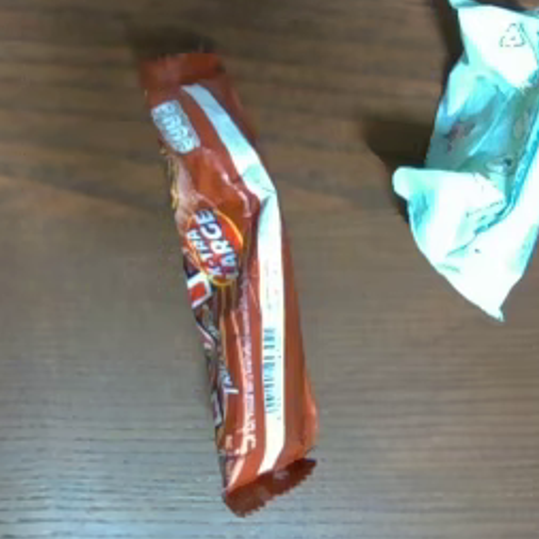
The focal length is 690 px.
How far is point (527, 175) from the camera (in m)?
0.245
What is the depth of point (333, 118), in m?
0.288
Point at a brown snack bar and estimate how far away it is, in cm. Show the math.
Pixel: (229, 216)
Endpoints: (193, 54), (280, 493)
Size in pixels = √((280 − 193)² + (493 − 54)²) = 448 px
True size ≈ 16.7 cm
Depth = focal length × true size ÷ size in pixels = 690 × 16.7 ÷ 448 = 25.7 cm
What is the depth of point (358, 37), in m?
0.290
